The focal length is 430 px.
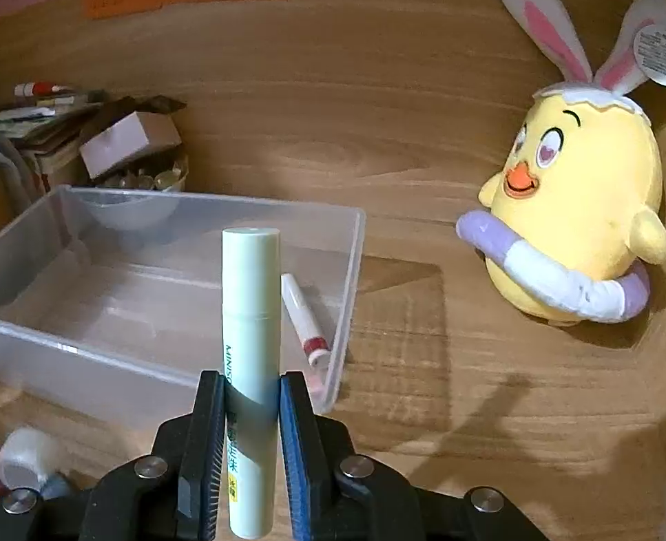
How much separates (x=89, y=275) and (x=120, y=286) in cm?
4.0

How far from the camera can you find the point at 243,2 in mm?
320

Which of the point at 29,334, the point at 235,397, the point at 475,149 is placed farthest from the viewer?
the point at 475,149

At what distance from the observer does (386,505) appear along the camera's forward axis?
2.62 inches

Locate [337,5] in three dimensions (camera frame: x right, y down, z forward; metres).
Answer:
(0.015, -0.226, 0.317)

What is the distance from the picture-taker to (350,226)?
0.962 feet

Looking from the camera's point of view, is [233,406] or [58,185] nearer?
[233,406]

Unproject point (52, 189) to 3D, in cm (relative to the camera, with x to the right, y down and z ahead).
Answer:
(-23.3, -7.2, 30.0)

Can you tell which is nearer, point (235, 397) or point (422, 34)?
point (235, 397)

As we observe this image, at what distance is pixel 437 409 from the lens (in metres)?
0.251

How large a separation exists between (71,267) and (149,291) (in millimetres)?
82

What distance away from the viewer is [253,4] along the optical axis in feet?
1.050

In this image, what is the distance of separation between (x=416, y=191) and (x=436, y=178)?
24mm

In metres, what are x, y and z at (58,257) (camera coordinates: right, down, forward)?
(-0.233, -0.013, 0.311)

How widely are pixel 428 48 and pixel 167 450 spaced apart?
36.2cm

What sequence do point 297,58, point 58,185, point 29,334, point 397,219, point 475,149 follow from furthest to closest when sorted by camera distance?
point 397,219 → point 475,149 → point 297,58 → point 58,185 → point 29,334

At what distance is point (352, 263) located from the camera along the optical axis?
0.240 m

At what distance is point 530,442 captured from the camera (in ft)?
0.755

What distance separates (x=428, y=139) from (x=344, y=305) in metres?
0.236

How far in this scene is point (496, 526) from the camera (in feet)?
0.202

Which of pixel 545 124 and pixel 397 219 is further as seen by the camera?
pixel 397 219

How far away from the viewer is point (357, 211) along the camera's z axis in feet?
0.942

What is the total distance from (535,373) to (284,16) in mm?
348
